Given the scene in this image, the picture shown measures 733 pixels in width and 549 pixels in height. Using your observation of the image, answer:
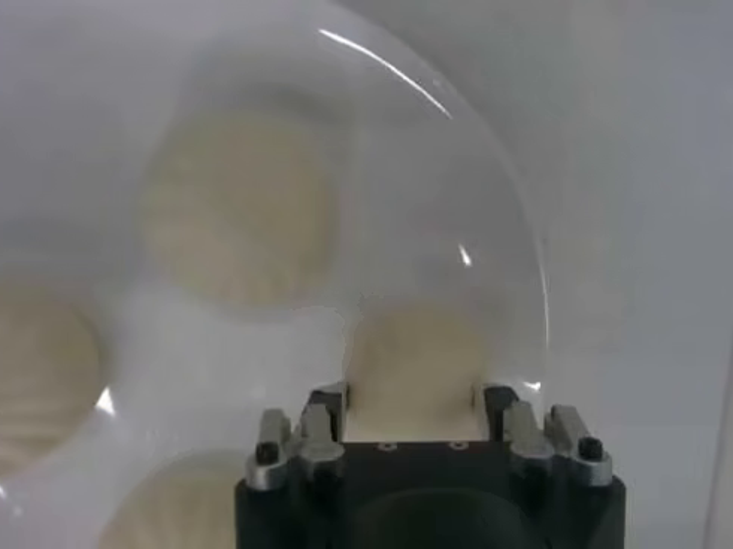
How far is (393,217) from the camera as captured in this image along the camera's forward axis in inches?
9.52

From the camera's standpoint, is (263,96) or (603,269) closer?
(263,96)

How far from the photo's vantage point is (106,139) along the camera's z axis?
0.692 feet

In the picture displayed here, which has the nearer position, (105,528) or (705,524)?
(105,528)

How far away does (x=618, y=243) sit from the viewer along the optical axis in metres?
0.276

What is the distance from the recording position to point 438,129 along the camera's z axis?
23.7 cm

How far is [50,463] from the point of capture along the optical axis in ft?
0.710

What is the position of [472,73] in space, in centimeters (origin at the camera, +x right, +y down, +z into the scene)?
(5.4, -10.2, 24.8)

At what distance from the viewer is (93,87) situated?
206 millimetres

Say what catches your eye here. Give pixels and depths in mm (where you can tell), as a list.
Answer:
- baozi (415,366)
- plate (208,343): 228 mm

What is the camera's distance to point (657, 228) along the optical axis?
0.922ft

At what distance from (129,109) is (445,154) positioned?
0.464ft

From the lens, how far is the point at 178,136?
0.212 meters

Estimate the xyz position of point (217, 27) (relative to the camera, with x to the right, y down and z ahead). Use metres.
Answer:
(-0.062, -0.103, 0.209)

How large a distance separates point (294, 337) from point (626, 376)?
0.197m

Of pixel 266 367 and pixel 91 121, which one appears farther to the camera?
pixel 266 367

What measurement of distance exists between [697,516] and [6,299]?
0.413 metres

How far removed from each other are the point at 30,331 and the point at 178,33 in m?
0.141
